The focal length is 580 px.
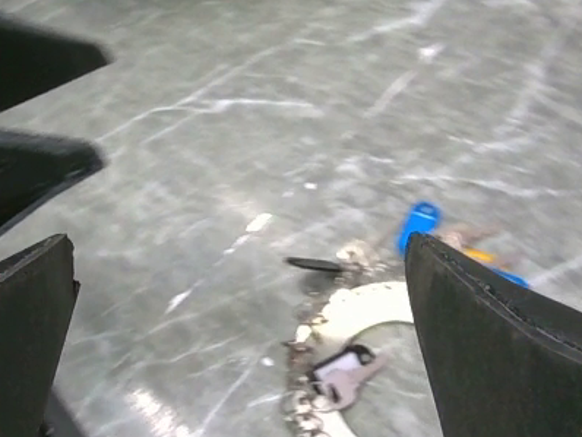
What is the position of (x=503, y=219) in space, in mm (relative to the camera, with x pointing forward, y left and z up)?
(431, -156, 0)

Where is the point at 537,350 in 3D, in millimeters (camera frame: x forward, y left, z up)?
(82, -34, -18)

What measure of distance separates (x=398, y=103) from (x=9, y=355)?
42.2 centimetres

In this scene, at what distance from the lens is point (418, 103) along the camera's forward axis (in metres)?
0.483

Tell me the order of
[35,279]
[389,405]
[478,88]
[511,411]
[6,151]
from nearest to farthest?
1. [511,411]
2. [35,279]
3. [6,151]
4. [389,405]
5. [478,88]

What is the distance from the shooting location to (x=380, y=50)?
1.680 feet

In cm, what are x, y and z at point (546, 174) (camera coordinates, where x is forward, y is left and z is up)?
(43.8, -19.0, 3.3)

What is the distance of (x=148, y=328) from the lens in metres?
0.451

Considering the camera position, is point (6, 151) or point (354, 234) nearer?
point (6, 151)

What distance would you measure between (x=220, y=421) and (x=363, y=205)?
0.192m

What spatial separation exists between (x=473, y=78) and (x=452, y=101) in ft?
0.094

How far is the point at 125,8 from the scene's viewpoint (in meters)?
0.600

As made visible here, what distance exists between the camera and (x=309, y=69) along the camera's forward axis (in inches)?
20.46

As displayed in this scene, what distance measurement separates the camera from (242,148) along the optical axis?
0.500m

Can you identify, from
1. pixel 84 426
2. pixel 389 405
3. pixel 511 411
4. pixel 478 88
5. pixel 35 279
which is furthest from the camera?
pixel 478 88

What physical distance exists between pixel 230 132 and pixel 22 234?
21.0cm

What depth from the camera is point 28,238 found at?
0.507 metres

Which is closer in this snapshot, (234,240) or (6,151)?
(6,151)

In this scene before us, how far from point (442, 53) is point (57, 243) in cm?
43.4

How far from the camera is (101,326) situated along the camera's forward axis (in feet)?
1.506

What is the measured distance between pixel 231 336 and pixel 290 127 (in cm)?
18.4

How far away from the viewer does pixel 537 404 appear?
8.3 cm

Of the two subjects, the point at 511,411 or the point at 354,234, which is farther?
the point at 354,234
